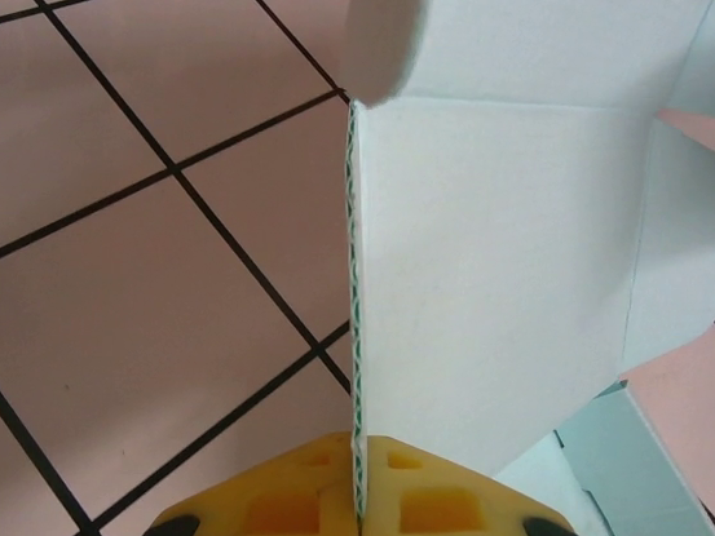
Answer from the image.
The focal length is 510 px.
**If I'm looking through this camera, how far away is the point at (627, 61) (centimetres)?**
13.9

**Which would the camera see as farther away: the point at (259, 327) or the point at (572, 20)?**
point at (259, 327)

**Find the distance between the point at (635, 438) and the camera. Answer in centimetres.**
20.0

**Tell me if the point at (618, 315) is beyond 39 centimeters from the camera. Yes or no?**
no

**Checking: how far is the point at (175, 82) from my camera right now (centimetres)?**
23.9

